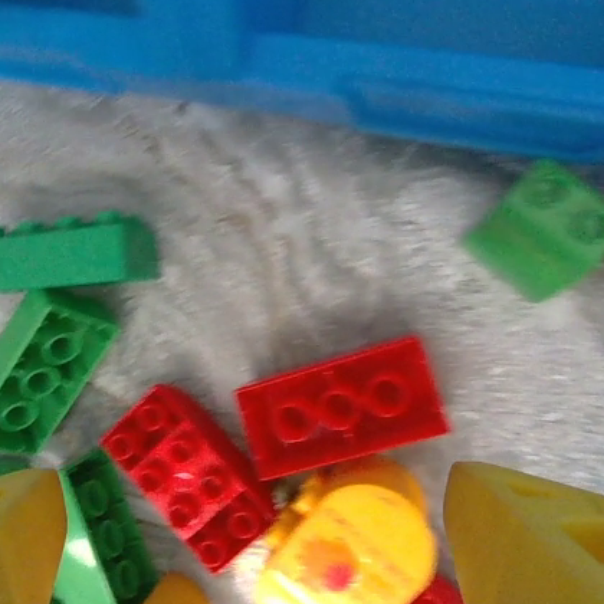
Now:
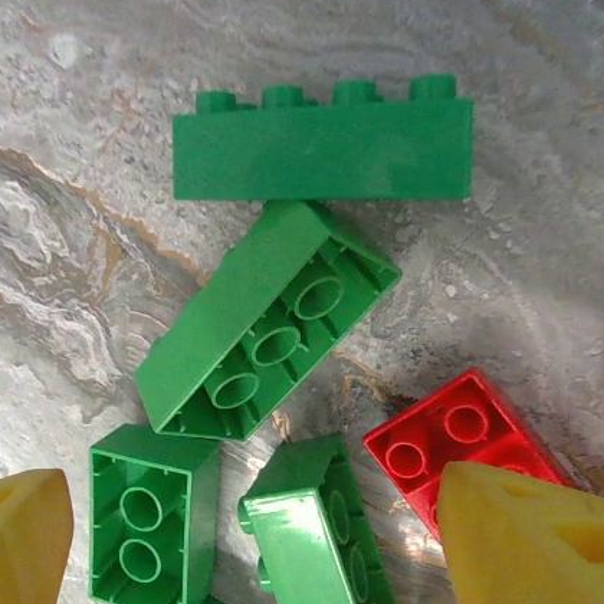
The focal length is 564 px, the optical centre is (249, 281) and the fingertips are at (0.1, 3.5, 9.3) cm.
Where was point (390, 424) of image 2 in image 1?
[115, 426]
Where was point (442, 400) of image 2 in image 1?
[140, 405]
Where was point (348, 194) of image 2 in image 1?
[74, 283]
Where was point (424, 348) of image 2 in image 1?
[148, 379]
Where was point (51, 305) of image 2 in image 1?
out of view
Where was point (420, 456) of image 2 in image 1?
[129, 443]
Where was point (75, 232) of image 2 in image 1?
out of view
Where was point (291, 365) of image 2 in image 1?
[62, 396]
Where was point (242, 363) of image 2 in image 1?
[18, 395]
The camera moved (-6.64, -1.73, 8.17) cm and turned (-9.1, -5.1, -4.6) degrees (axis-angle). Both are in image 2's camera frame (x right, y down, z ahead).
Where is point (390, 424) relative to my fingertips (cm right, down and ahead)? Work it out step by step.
Match in image 1: (115, 426)
Lens distortion: small
Without the rotation = (115, 426) rotated by (9.1, 5.1, 4.6) degrees = (163, 323)
Parallax in x = 163 − 390 = -227 px
Pixels from centre = 163 − 249 = -86 px
Depth = (focal length × move right − pixels from centre × move ahead) ÷ parallax = (564 × (-6.64) − (-86) × 8.17) ÷ (-227) = (-3744.96 − (-702.62)) ÷ (-227) = -3042.34 ÷ (-227) = 13.4 cm
Right of the camera = (x − centre x) × depth ÷ focal length = (390 − 249) × 13.4 ÷ 564 = 3.4 cm
Down from the camera = (y − centre y) × depth ÷ focal length = (424 − 281) × 13.4 ÷ 564 = 3.4 cm
Offset = (right, down, depth) − fingertips = (3.4, 3.4, 13.4) − (0.1, 3.5, 9.3) = (3.3, -0.1, 4.1) cm
Between the fingers? no
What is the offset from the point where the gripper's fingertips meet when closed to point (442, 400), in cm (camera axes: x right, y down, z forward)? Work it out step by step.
Match in image 1: (140, 405)
Lens distortion: small
Without the rotation = (140, 405) rotated by (9.1, 5.1, 4.6) degrees = (187, 306)
Parallax in x = 187 − 442 = -255 px
Pixels from centre = 187 − 249 = -62 px
Depth = (focal length × move right − pixels from centre × move ahead) ÷ parallax = (564 × (-6.64) − (-62) × 8.17) ÷ (-255) = (-3744.96 − (-506.54)) ÷ (-255) = -3238.42 ÷ (-255) = 12.7 cm
Right of the camera = (x − centre x) × depth ÷ focal length = (442 − 249) × 12.7 ÷ 564 = 4.3 cm
Down from the camera = (y − centre y) × depth ÷ focal length = (400 − 281) × 12.7 ÷ 564 = 2.7 cm
Offset = (right, down, depth) − fingertips = (4.3, 2.7, 12.7) − (0.1, 3.5, 9.3) = (4.2, -0.8, 3.4) cm
Between the fingers? no
